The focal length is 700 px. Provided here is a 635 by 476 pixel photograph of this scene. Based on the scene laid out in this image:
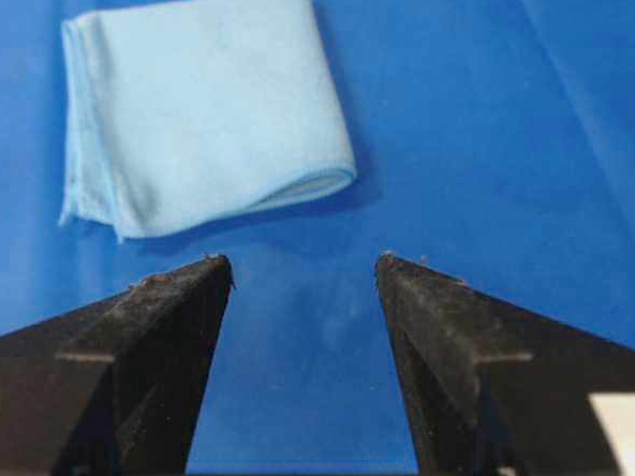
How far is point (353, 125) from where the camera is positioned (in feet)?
1.253

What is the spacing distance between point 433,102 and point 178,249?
6.33 inches

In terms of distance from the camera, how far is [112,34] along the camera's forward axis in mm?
403

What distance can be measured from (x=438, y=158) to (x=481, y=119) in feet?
0.115

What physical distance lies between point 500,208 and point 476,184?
1.8cm

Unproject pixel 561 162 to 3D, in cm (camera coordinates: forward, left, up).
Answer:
(36.2, -12.6, 3.9)

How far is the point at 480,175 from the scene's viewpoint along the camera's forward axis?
1.183 ft

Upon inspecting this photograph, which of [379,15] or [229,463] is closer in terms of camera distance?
[229,463]

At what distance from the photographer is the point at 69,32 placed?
1.324 feet

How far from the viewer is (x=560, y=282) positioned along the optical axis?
328mm

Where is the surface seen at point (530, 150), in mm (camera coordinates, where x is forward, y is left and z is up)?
(367, -112, 46)

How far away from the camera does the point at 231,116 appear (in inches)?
14.70

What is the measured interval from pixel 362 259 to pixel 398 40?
14.8 cm

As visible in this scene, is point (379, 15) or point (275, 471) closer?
point (275, 471)

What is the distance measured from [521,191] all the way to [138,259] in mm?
196

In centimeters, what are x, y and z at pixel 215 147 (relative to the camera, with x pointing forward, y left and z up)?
(36.6, 5.4, 4.8)

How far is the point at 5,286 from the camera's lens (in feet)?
1.127

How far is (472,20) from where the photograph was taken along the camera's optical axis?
0.417 m

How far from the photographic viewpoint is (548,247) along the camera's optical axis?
337 millimetres

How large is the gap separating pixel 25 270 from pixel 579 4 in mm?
348
